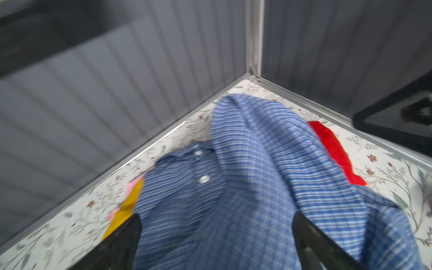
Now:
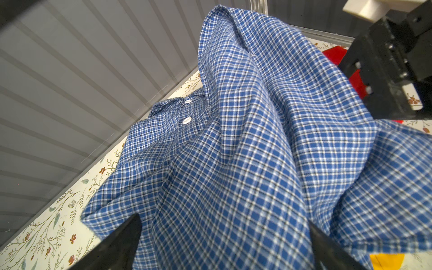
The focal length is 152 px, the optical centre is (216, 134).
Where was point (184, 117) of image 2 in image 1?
[200, 174]
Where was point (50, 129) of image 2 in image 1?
[43, 157]
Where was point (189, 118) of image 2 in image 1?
[206, 177]
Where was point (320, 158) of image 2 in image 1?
hidden
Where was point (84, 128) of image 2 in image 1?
[78, 158]
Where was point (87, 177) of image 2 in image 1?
[71, 210]
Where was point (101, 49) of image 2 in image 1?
[115, 88]
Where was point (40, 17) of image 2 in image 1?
[67, 60]
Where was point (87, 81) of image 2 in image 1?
[94, 114]
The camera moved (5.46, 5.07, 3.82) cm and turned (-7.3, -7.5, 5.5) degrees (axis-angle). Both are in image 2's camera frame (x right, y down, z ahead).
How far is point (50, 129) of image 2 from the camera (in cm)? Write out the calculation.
In image 1: (43, 157)
Lens distortion: small
With the camera's turn undone = (43, 157) rotated by (7.3, 7.5, -5.5) degrees = (87, 149)
Disparity in x = 87 - 50 = 37 px
Pixels from centre = 87 - 216 = -129 px
Depth = (focal length * move right - pixels from centre * move ahead) / disparity = (152 * 5.46 - (-129) * 3.82) / 37 = (829.92 - (-492.78)) / 37 = 1322.7 / 37 = 35.7 cm
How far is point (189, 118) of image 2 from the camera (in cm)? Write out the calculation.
In image 1: (206, 177)
Lens distortion: small
With the camera's turn undone = (206, 177) rotated by (7.3, 7.5, -5.5) degrees = (229, 157)
Disparity in x = 229 - 189 = 40 px
Pixels from centre = 229 - 216 = 13 px
Depth = (focal length * move right - pixels from centre * move ahead) / disparity = (152 * 5.46 - 13 * 3.82) / 40 = (829.92 - 49.66) / 40 = 780.26 / 40 = 19.5 cm
